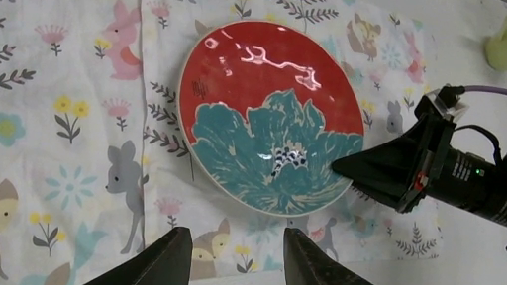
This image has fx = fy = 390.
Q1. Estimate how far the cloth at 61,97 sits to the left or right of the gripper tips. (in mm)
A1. left by 154 mm

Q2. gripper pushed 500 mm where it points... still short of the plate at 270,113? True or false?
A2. false

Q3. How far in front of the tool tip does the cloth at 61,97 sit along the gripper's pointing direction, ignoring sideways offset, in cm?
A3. 18.9 cm

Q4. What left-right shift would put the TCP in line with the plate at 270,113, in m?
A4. right by 0.029 m

